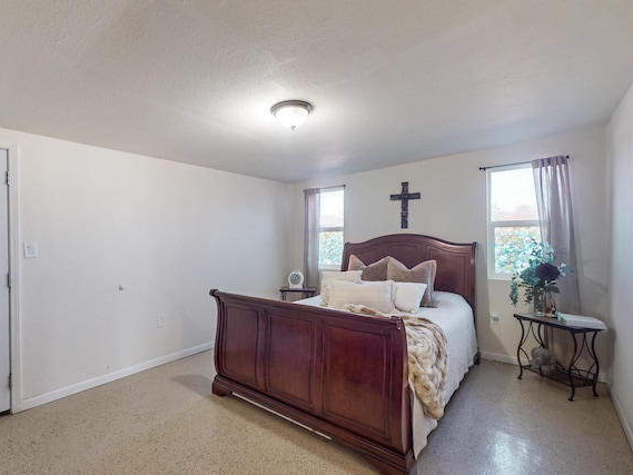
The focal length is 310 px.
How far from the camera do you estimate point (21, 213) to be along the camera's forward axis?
8.73 feet

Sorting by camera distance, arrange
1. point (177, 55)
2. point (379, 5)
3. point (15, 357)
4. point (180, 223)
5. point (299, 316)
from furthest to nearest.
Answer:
point (180, 223)
point (15, 357)
point (299, 316)
point (177, 55)
point (379, 5)

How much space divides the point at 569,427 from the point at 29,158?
4.66 m

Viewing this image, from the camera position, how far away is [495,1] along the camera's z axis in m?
1.24

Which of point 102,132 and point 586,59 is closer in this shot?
point 586,59

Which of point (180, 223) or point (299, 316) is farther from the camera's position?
point (180, 223)

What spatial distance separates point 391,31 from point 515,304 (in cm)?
288

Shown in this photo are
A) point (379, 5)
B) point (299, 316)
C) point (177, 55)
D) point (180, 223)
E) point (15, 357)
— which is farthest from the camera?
point (180, 223)

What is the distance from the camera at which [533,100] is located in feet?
7.05

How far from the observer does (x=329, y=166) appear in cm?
404

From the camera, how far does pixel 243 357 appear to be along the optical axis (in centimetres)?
260

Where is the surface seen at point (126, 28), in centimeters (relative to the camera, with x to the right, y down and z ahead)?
(-84, -93, 141)

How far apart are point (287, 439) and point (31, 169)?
119 inches

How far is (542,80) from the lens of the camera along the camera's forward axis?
1869 millimetres

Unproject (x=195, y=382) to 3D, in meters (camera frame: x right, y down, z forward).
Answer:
(-1.17, 1.40, 3.05)

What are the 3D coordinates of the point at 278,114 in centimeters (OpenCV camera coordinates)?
(-27, -88, 222)

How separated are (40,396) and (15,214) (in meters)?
1.55

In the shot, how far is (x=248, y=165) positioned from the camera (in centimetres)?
395

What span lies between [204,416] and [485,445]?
6.57ft

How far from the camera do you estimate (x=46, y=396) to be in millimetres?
2734

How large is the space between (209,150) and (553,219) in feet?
11.4

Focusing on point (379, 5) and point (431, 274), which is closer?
point (379, 5)

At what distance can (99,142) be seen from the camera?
117 inches
